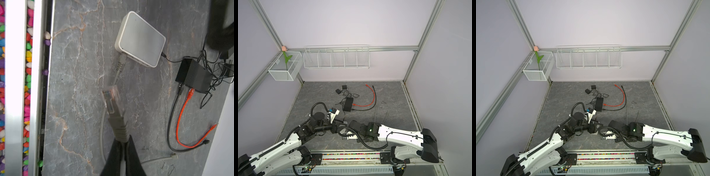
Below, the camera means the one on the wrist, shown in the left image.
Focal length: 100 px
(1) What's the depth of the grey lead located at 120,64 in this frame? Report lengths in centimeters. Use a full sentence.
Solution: The range from the camera to the grey lead located at 120,64 is 19.9 centimetres.
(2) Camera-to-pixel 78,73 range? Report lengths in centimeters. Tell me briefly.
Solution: Pixel 78,73 appears at a camera distance of 18.5 centimetres.
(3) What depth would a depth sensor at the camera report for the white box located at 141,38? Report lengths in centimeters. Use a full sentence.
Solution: The white box located at 141,38 has a depth from the camera of 19.4 centimetres.
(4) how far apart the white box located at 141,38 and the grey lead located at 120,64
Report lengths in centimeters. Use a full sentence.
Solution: The Euclidean distance from the white box located at 141,38 to the grey lead located at 120,64 measures 6.4 centimetres.
